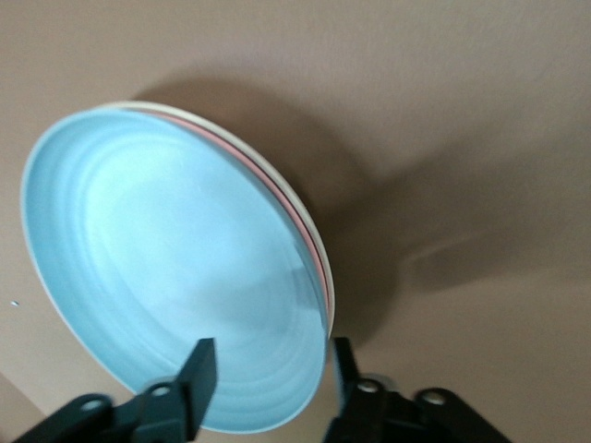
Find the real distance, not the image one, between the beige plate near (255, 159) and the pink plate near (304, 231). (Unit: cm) 3.9 cm
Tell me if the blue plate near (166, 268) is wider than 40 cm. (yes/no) no
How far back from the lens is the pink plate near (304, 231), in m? 0.162 m
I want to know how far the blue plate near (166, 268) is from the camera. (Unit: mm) 222 mm
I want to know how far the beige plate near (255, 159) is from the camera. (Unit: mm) 160 mm
